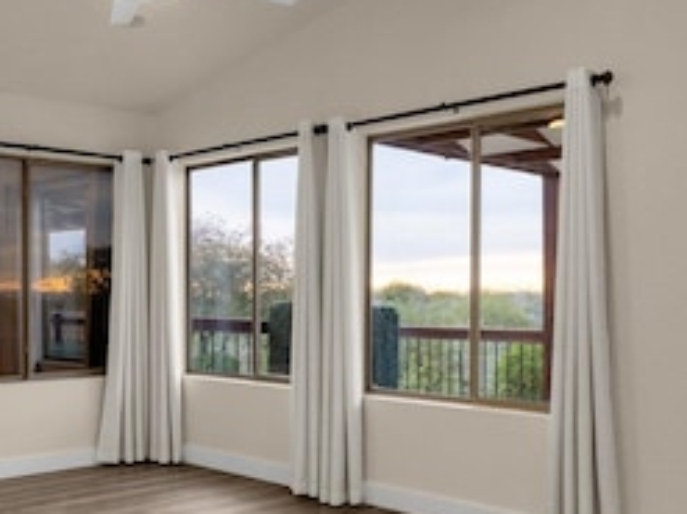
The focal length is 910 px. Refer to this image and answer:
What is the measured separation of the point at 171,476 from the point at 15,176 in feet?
8.09

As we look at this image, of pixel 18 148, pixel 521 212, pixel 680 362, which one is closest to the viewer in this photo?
pixel 680 362

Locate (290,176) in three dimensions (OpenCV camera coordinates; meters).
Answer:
(-0.39, -0.57, 6.57)

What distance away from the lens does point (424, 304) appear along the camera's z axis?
5.73 m

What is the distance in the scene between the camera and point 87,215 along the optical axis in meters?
7.02

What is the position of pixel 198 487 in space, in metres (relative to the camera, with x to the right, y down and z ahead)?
(-0.99, 1.57, 6.06)

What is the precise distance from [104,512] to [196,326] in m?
2.09

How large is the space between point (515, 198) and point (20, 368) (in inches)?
148

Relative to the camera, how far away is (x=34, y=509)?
5379 millimetres

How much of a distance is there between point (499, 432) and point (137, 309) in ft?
10.2

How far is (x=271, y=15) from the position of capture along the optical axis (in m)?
5.91

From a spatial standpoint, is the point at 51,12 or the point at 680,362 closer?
the point at 680,362

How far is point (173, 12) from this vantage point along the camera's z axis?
5.69 meters

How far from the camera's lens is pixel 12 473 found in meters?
6.32

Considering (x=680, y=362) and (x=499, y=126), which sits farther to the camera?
(x=499, y=126)

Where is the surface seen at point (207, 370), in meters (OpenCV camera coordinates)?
(-1.08, 0.90, 7.05)

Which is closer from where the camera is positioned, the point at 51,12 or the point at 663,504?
the point at 663,504

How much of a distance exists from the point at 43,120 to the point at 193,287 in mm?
1703

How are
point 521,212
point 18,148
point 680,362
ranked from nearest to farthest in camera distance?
point 680,362 < point 521,212 < point 18,148

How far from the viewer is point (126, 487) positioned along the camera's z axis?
6.03 meters

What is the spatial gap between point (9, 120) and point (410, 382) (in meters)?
3.39

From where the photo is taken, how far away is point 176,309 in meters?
7.00

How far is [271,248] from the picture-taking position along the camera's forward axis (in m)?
6.70
